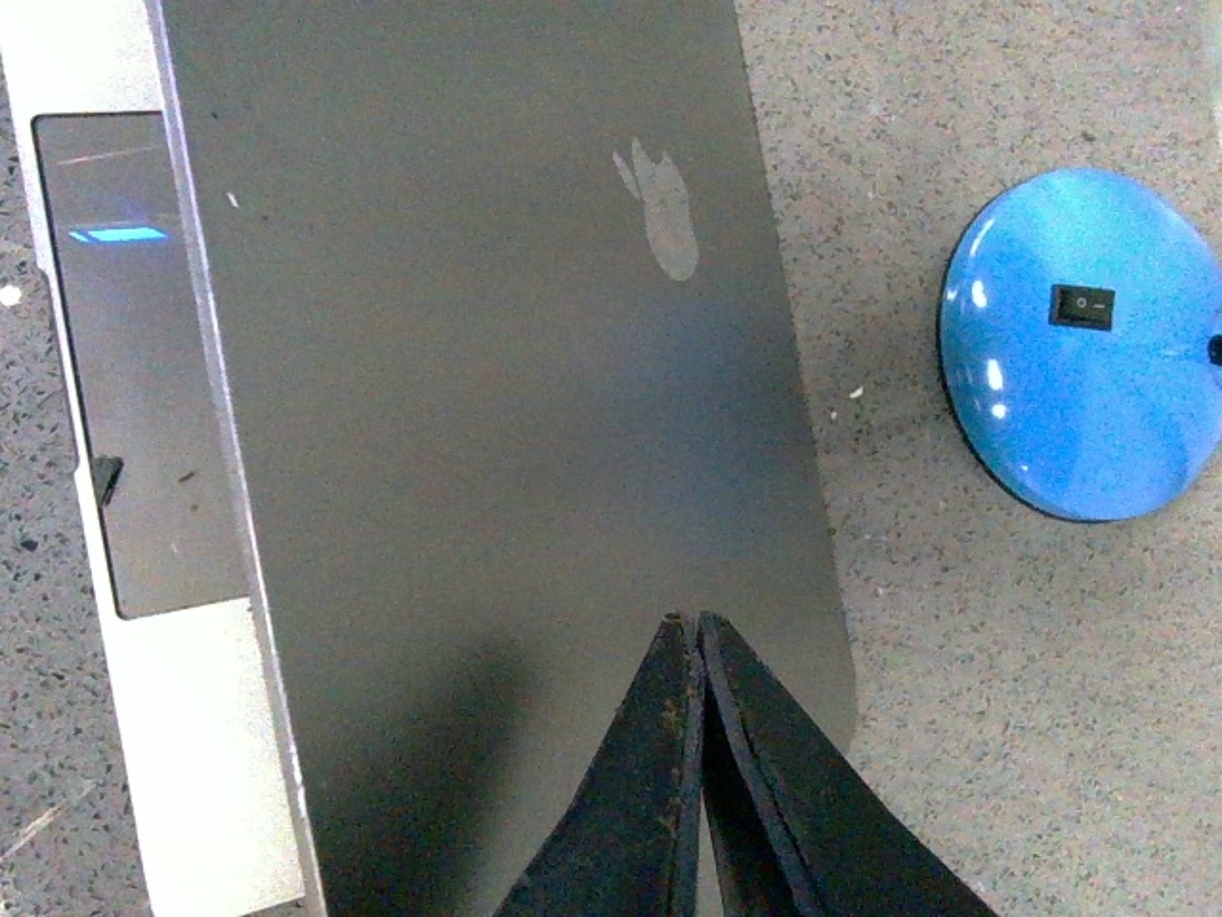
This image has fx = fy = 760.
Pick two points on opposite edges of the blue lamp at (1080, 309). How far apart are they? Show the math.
Real size ≈ 13.9 cm
Edge pixels: (1080, 169), (1080, 520)
Size in pixels = 520 − 169 = 351 px
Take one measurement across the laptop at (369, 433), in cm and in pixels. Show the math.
Real size ≈ 21.4 cm
Edge pixels: (76, 485), (797, 359)
Size in pixels = √((797 − 76)² + (485 − 359)²) = 732 px
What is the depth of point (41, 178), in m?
0.202
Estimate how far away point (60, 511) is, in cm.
20.1
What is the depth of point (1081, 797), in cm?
29.2
